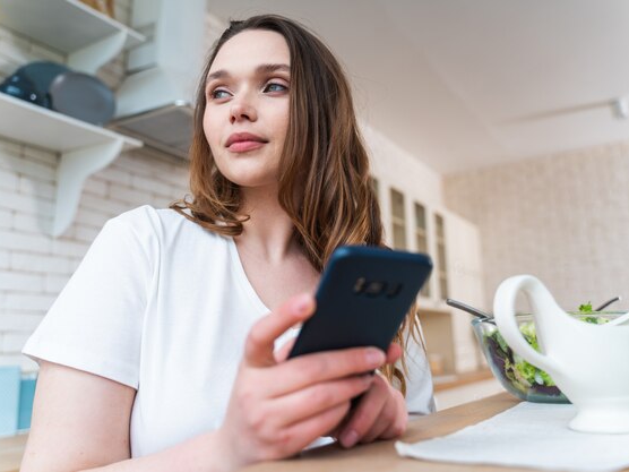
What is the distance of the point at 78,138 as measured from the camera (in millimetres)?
1950

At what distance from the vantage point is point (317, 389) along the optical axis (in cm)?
46

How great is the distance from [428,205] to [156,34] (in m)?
2.79

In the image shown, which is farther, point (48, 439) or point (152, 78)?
point (152, 78)

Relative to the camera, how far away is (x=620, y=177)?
500cm

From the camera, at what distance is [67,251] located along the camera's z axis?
6.88 ft

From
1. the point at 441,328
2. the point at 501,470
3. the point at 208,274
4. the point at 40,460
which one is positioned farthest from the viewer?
the point at 441,328

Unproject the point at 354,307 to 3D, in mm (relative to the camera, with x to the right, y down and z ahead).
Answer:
(30, 54, 438)

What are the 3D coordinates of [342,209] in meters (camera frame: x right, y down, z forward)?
(0.05, -0.05, 1.10)

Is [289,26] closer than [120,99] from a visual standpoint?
Yes

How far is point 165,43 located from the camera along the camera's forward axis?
2.31m

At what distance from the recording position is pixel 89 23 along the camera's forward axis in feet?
6.60

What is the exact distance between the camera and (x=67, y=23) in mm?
2002

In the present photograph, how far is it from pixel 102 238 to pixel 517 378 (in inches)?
27.8

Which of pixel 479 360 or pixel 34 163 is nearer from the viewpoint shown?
pixel 34 163

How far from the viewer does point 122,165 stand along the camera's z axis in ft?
7.63

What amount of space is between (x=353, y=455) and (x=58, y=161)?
1.91 meters

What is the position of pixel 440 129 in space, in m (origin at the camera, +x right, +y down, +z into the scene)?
(1.00, -0.85, 4.59)

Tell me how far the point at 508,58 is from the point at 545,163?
211 centimetres

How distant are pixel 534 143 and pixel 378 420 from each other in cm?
487

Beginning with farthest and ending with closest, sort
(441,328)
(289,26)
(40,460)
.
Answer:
(441,328), (289,26), (40,460)

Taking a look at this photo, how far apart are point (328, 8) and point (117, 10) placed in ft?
3.39

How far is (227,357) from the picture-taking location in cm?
85
